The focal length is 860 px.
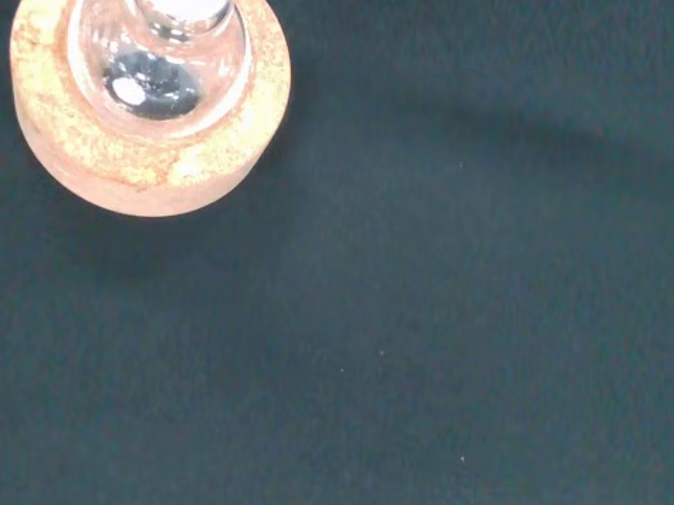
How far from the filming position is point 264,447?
25.9cm

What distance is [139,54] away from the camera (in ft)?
0.752

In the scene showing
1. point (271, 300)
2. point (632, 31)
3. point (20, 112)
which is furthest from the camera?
point (632, 31)

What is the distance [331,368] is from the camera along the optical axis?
0.271 metres

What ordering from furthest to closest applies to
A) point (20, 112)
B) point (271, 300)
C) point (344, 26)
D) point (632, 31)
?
point (632, 31), point (344, 26), point (271, 300), point (20, 112)

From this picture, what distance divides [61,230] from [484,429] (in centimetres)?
14.6

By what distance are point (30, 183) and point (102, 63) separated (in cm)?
4.6

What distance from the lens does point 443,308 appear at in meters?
0.288

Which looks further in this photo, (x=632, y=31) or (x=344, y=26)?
(x=632, y=31)

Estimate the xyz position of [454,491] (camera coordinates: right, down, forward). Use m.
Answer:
(0.036, 0.074, 0.274)

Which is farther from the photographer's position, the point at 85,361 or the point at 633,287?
the point at 633,287

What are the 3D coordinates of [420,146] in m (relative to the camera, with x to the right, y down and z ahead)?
(0.029, -0.037, 0.299)

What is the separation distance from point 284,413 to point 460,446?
5.8 centimetres

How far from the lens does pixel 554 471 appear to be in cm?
28.7

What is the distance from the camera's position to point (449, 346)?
0.285m

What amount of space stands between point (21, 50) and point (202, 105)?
50mm

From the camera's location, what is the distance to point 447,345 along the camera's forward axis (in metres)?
0.285

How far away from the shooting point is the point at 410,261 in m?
0.288

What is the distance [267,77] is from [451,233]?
3.36 inches

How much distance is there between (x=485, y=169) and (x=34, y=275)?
15.5cm

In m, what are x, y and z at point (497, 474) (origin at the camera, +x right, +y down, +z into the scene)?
(0.051, 0.070, 0.280)

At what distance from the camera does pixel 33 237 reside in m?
0.251
